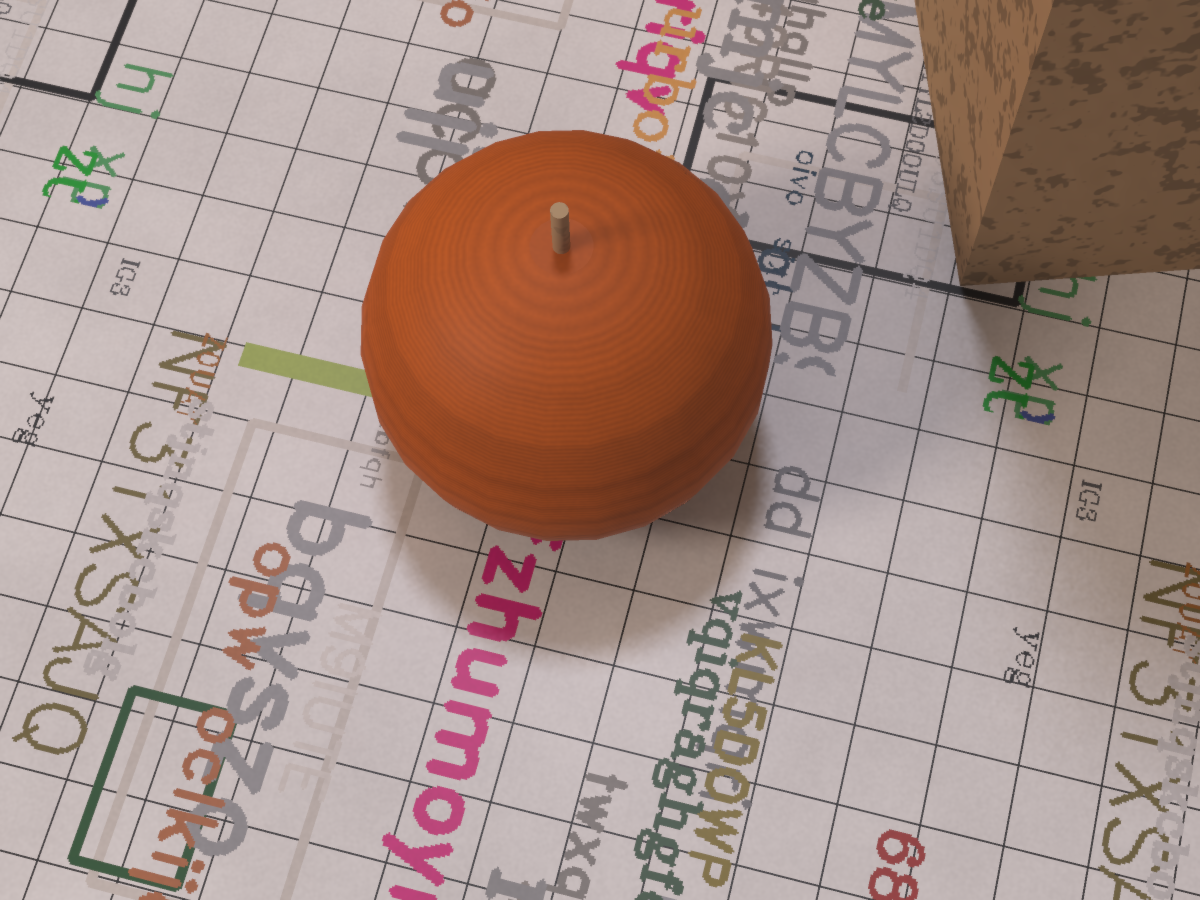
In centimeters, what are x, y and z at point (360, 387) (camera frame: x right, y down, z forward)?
(-4.0, -1.0, 34.2)

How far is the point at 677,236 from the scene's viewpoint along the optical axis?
29.1 cm

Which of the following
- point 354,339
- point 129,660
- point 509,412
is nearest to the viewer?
point 509,412

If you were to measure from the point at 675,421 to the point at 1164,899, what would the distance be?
104 millimetres

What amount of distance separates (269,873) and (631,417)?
91 millimetres

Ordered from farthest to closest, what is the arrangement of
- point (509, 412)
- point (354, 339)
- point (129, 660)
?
1. point (354, 339)
2. point (129, 660)
3. point (509, 412)

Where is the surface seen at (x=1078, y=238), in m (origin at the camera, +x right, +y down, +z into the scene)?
(0.078, -0.034, 0.335)

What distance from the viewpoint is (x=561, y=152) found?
297 millimetres

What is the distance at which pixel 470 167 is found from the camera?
300mm

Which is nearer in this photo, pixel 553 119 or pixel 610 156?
pixel 610 156

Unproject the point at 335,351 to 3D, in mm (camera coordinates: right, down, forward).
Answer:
(-44, -16, 344)

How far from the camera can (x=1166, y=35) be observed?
282 mm

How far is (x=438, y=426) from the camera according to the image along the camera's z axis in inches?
11.51

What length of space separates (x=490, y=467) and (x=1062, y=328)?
0.109m

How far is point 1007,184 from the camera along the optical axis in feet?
1.039

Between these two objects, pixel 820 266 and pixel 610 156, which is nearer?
pixel 610 156

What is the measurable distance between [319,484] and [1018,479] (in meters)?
0.114

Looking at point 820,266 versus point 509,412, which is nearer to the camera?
point 509,412

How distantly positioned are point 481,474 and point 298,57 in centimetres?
11.0

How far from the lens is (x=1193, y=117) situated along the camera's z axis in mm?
302

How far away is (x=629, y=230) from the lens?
0.289m

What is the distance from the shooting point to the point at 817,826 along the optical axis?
0.313 meters

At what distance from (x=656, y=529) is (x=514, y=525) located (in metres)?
0.035
